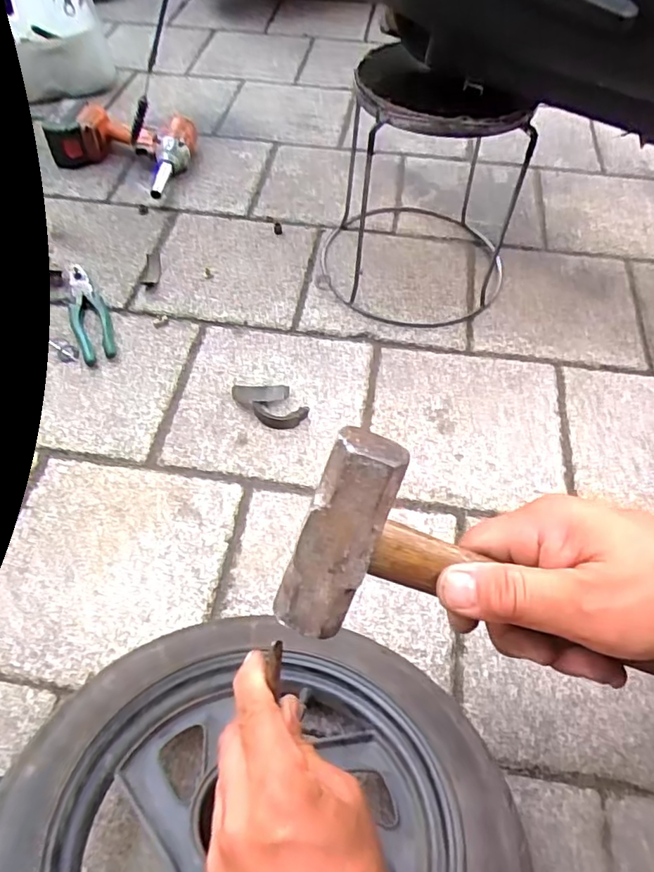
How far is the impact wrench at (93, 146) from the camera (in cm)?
96.9
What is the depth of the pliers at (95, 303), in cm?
79.0
